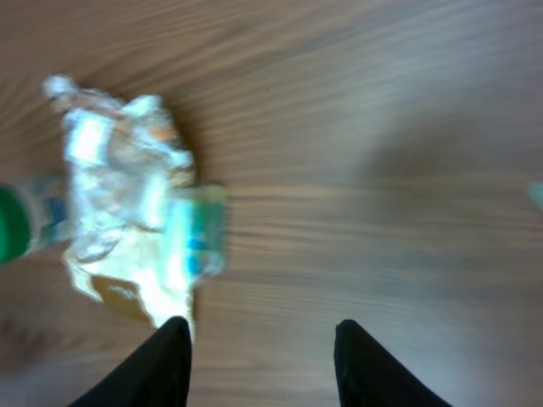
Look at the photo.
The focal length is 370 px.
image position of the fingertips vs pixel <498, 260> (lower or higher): Lower.
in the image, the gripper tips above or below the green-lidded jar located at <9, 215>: Below.
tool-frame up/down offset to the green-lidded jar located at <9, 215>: Down: 5.9 cm.
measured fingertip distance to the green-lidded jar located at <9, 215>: 28.4 cm.
